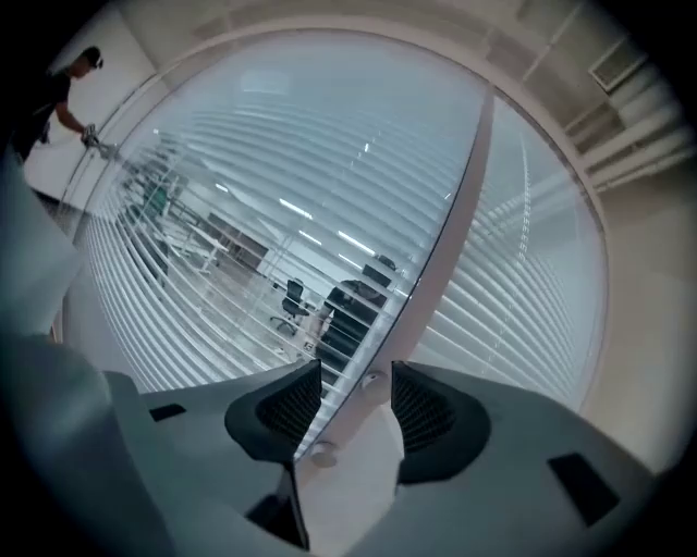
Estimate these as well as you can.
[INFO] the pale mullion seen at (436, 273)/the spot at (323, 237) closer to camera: The pale mullion seen at (436, 273)
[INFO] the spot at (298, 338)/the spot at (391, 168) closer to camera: The spot at (298, 338)
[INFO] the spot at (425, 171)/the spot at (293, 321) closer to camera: The spot at (293, 321)
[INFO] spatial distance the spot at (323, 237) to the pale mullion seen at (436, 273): 130mm
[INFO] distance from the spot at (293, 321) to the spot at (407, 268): 145mm
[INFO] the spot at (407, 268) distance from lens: 187mm
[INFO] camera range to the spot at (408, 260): 188mm
